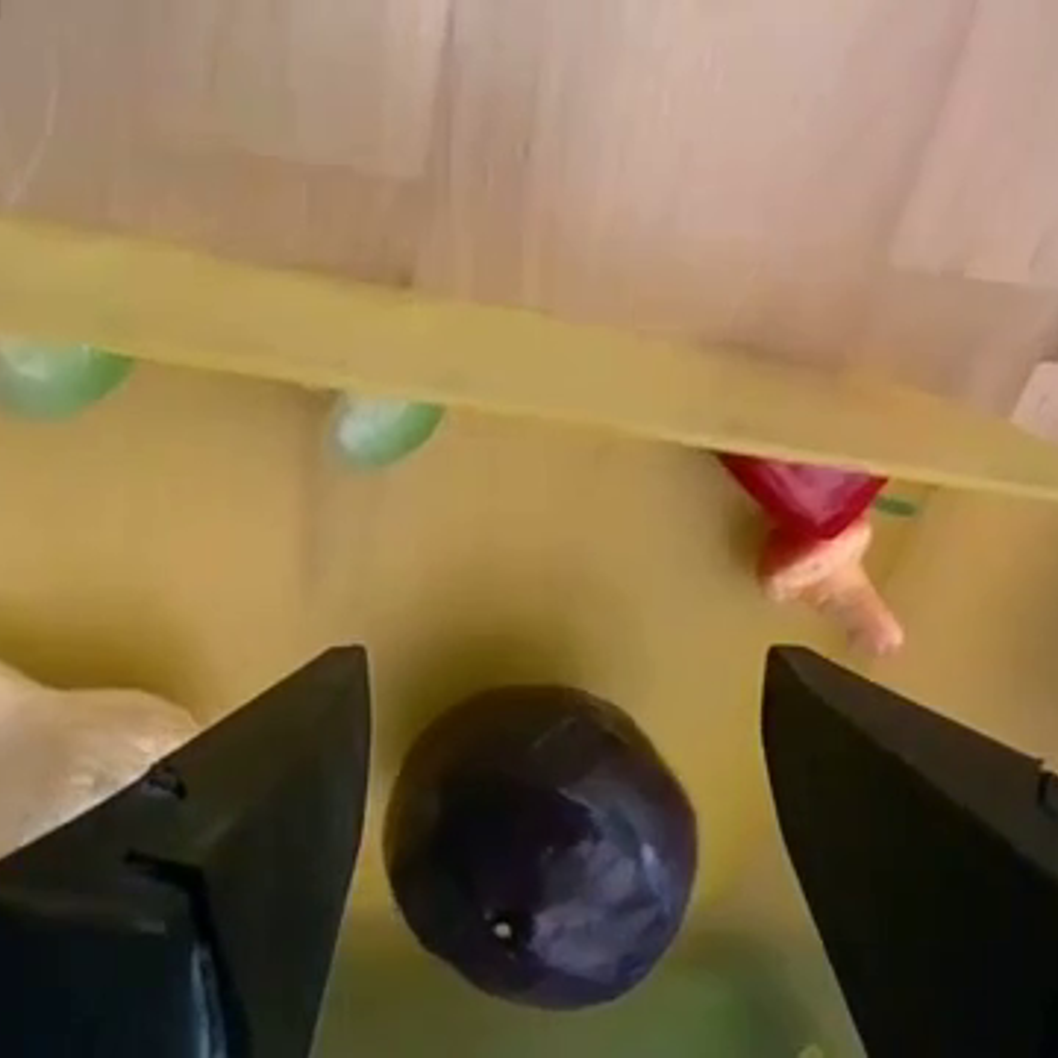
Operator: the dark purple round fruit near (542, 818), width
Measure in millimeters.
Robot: 72 mm
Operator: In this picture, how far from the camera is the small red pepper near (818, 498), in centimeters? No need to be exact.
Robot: 19 cm
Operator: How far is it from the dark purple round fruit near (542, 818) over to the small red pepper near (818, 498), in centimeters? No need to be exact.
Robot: 9 cm
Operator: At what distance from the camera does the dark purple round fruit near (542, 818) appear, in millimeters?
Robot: 206 mm
